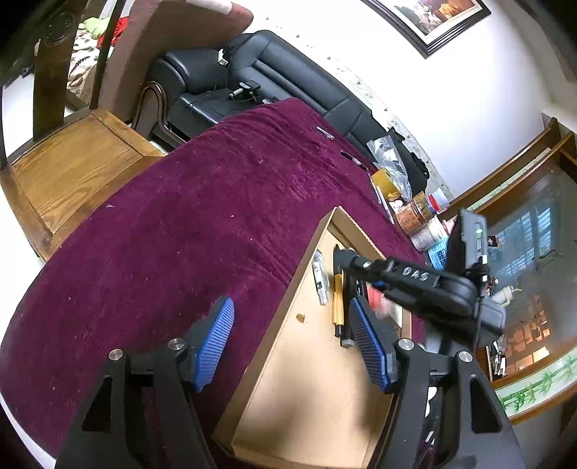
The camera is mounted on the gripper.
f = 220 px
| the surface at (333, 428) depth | 6.3 inches |
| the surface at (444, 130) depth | 50.1 inches |
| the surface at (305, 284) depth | 9.2 inches |
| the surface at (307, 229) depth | 11.2 inches |
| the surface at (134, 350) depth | 4.0 inches |
